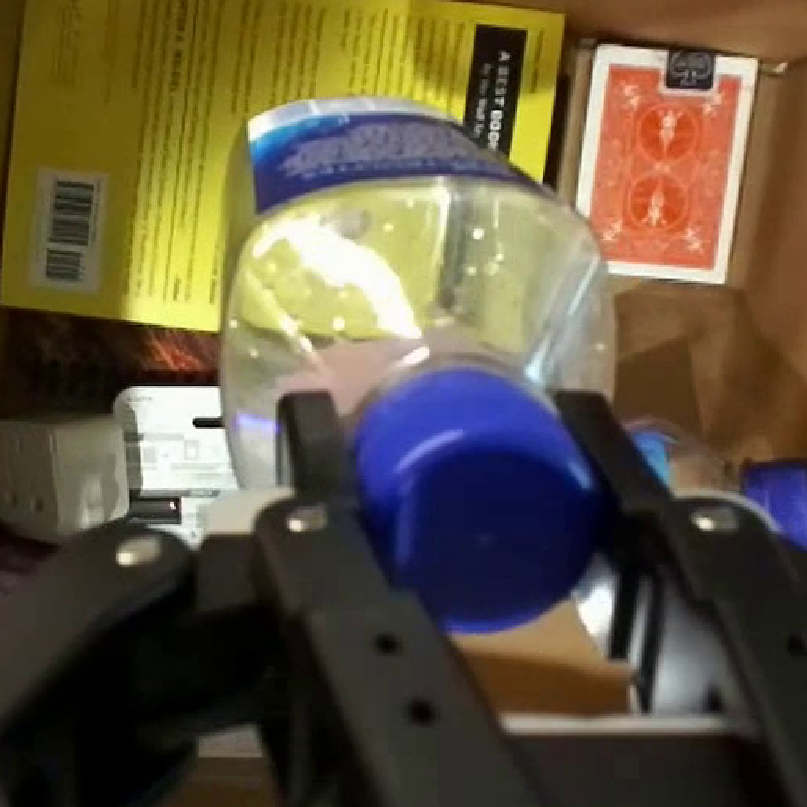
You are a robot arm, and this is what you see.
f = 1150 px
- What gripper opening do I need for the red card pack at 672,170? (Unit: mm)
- Around 67mm.
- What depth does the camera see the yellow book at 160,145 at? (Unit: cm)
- Around 45.3cm.
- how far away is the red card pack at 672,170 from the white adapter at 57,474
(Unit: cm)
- Around 27.9cm.
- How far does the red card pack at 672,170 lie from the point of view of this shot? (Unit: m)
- Around 0.472m.
